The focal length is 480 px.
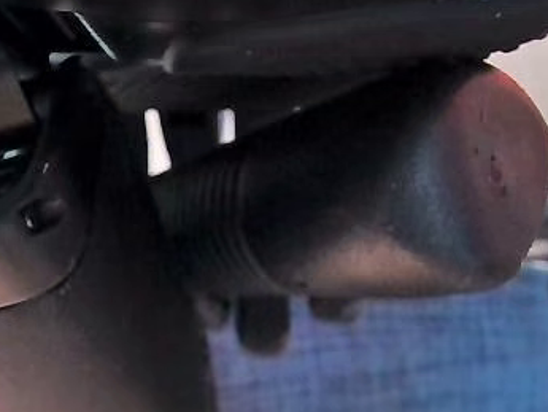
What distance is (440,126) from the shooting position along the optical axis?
0.101 m

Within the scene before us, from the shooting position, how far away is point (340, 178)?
10.3cm

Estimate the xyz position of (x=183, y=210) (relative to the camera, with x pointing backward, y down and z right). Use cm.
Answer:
(-11.5, 0.1, -2.2)

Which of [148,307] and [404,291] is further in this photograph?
[404,291]

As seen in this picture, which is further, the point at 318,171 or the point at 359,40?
the point at 318,171

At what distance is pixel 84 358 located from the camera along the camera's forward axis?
2.71 inches

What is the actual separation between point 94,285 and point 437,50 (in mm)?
58

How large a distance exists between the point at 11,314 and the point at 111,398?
0.095ft

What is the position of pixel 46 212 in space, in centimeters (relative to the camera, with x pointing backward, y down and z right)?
(-5.9, 0.1, -3.0)

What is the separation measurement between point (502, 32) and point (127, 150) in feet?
0.178

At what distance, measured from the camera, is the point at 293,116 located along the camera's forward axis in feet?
0.309

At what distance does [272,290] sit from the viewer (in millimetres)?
114

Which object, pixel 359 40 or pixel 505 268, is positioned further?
pixel 505 268

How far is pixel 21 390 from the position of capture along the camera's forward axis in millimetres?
69

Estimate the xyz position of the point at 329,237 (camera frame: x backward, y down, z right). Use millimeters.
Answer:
(-104, 7, 11)

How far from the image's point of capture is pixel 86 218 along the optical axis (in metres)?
0.064

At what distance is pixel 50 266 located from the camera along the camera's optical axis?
0.199 ft

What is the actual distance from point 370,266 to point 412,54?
4.6 cm

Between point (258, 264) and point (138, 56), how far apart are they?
59 mm

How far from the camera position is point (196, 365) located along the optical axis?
0.114 metres
